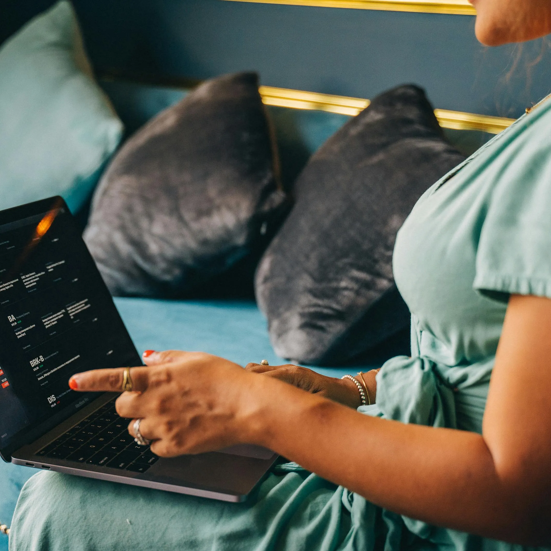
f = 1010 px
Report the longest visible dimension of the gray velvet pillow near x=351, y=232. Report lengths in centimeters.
Estimated 36 centimeters.
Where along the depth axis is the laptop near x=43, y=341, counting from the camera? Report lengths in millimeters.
It's roughly 899 millimeters from the lens.
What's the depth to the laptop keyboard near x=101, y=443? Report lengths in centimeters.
Looks like 84 centimeters.
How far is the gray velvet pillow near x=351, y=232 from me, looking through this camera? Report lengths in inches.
47 inches, roughly.
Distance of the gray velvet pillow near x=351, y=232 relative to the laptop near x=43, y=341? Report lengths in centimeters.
Around 45 centimeters, point to point.
